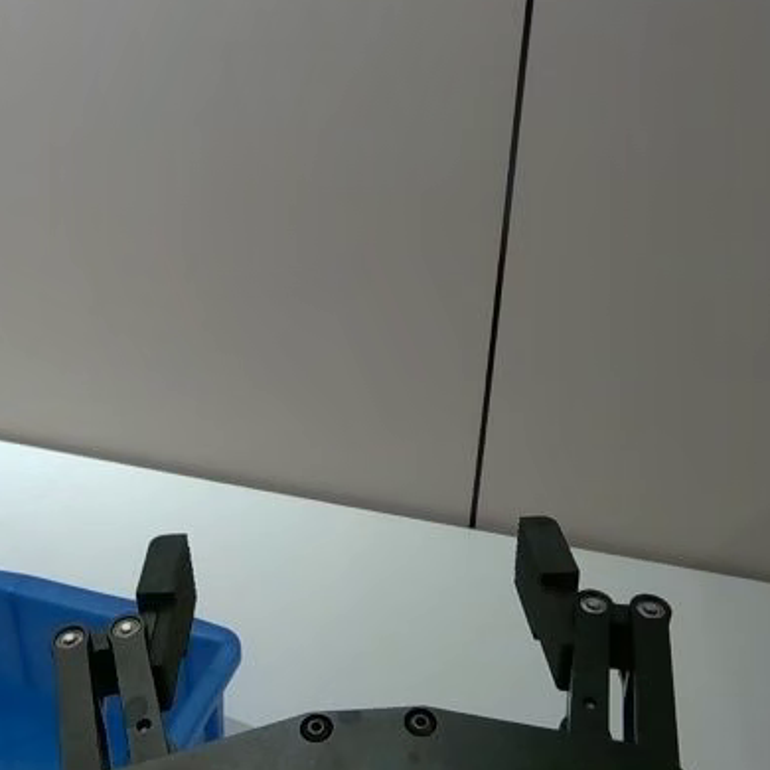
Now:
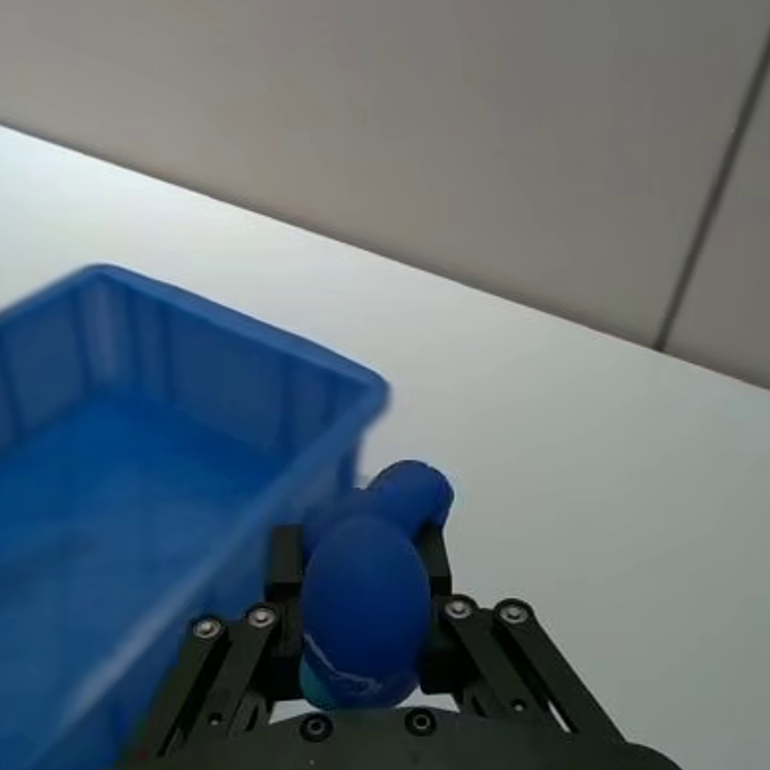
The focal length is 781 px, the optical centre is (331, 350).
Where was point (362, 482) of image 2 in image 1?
[230, 726]
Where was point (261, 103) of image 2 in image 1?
[81, 357]
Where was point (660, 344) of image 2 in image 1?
[472, 521]
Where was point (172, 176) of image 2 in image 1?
[0, 432]
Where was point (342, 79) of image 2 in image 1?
[154, 331]
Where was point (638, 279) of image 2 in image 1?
[443, 468]
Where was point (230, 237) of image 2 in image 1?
[66, 488]
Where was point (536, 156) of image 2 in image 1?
[336, 378]
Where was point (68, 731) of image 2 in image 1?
out of view
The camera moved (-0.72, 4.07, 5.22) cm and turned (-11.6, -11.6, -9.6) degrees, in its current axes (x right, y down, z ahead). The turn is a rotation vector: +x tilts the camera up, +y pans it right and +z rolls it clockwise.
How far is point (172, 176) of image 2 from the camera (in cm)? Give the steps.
In image 1: (0, 432)
Lens distortion: small
Without the rotation = (0, 432) rotated by (11.6, 11.6, 9.6) degrees = (177, 233)
Parallax in y = 233 - 176 = 57 px
Pixels from centre = 233 - 350 = -117 px
Depth = (focal length · move down - pixels from centre · move ahead) / parallax = (781 · 4.07 - (-117) · 5.22) / 57 = (3178.67 - (-610.74)) / 57 = 3789.41 / 57 = 66.5 cm
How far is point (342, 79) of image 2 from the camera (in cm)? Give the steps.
In image 1: (154, 331)
Lens distortion: small
Without the rotation = (154, 331) rotated by (11.6, 11.6, 9.6) degrees = (331, 156)
Parallax in y = 156 - 79 = 77 px
Pixels from centre = 156 - 350 = -194 px
Depth = (focal length · move down - pixels from centre · move ahead) / parallax = (781 · 4.07 - (-194) · 5.22) / 77 = (3178.67 - (-1012.68)) / 77 = 4191.35 / 77 = 54.4 cm
